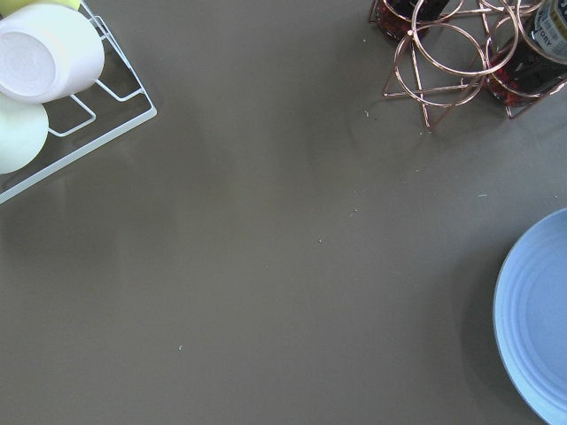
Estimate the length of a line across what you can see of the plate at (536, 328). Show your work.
True size ≈ 16.2 cm
Edges: (529, 228), (529, 406)
Apparent size = 406 − 228 = 178 px
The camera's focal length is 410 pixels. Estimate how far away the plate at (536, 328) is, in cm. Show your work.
Distance = focal length × true size / apparent size = 410 × 16.2 / 178 = 37.3 cm
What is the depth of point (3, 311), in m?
0.42
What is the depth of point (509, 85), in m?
0.40
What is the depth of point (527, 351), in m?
0.40
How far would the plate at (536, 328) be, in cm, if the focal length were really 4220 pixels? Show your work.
Distance = focal length × true size / apparent size = 4220 × 16.2 / 178 = 384.1 cm
